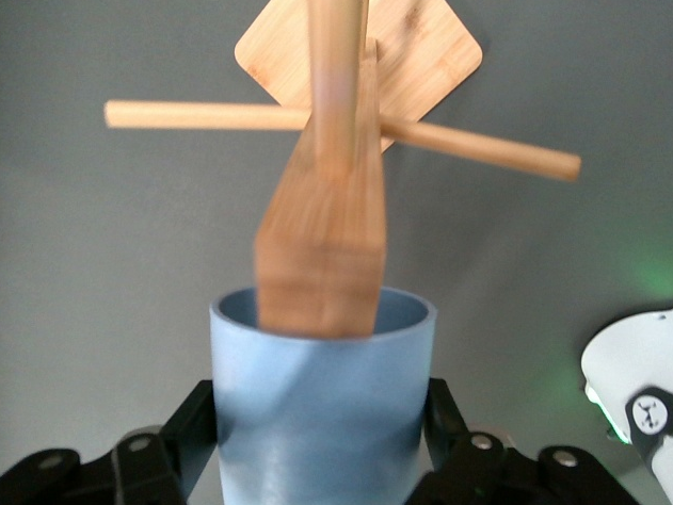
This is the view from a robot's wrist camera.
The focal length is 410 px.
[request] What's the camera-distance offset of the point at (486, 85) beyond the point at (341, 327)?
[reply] 28.7 cm.
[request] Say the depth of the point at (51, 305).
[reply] 56.4 cm.
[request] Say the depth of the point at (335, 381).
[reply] 10.8 cm.
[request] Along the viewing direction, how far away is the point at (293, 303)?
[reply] 8.9 cm.
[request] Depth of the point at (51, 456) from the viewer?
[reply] 10.2 cm.
